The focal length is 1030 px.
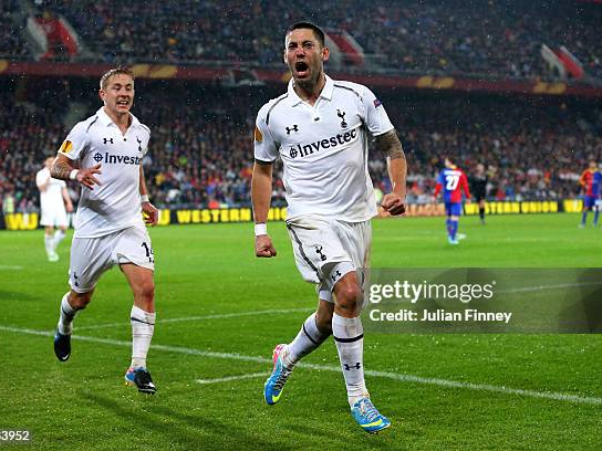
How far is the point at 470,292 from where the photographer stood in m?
13.8

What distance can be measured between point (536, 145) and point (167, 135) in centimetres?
2050

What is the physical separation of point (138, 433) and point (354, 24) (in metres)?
46.0

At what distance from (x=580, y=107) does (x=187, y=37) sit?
24522 mm

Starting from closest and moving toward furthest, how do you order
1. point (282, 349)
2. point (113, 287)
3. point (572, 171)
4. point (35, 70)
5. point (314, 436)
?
1. point (314, 436)
2. point (282, 349)
3. point (113, 287)
4. point (35, 70)
5. point (572, 171)

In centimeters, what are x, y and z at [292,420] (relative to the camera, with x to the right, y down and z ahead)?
(-5, 118, 622)

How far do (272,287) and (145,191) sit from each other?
6.50 metres

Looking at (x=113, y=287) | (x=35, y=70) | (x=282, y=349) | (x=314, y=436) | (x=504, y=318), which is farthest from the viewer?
(x=35, y=70)

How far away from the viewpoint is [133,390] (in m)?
7.31

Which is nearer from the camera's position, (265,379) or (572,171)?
(265,379)

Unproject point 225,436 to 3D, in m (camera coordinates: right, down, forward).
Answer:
(-0.43, 1.19, 5.81)

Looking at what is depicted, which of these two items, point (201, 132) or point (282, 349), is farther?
point (201, 132)

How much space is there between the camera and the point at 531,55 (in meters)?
54.3

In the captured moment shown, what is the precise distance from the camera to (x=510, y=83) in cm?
5175

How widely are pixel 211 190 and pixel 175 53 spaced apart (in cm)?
705

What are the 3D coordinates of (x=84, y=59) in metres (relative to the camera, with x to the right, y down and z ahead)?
(-8.77, -6.75, 41.61)

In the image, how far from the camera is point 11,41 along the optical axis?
40.8 meters

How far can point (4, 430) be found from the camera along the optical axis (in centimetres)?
596

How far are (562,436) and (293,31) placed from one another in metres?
2.83

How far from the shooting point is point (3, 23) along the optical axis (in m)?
40.9

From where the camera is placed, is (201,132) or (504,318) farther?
(201,132)

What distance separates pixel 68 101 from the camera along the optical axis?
4429cm

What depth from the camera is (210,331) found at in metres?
10.4
